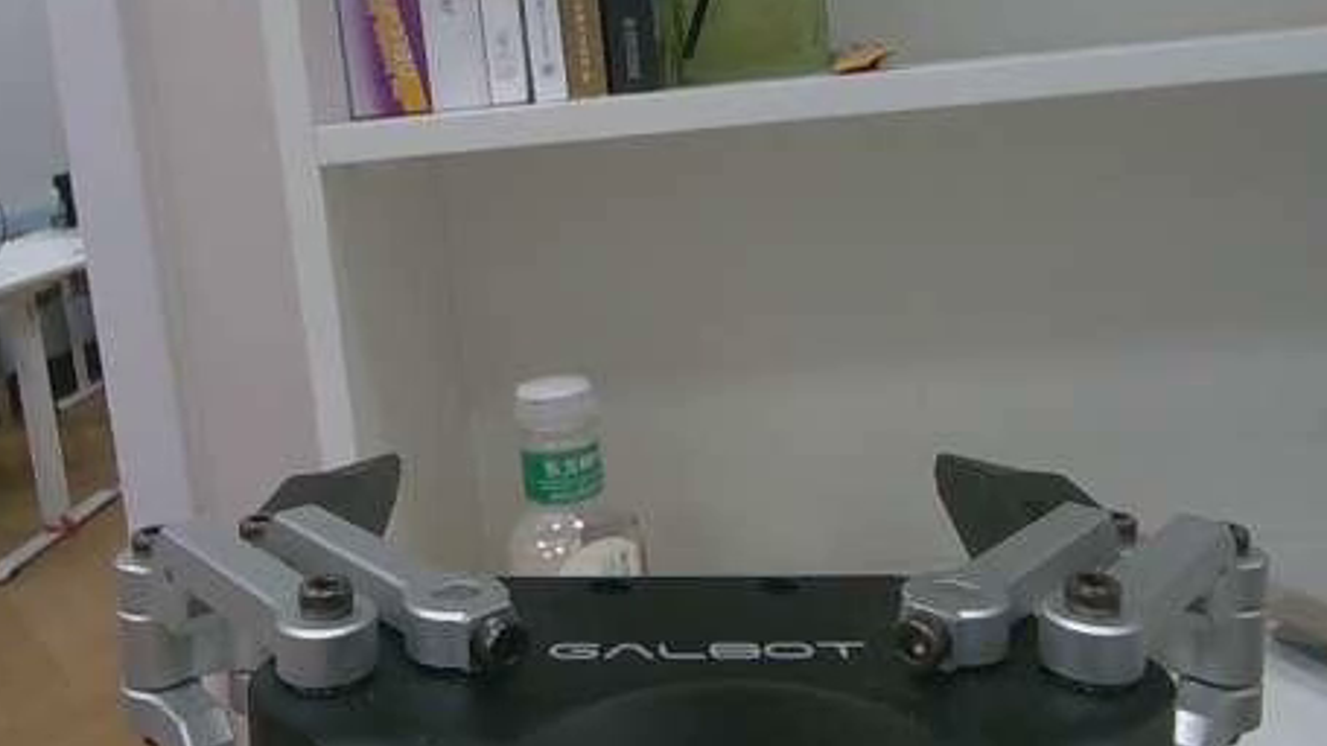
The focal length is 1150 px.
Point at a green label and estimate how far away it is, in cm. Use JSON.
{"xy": [558, 476], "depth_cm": 57.2}
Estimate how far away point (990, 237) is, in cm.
76.0
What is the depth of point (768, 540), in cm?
80.0
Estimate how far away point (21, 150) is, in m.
5.196
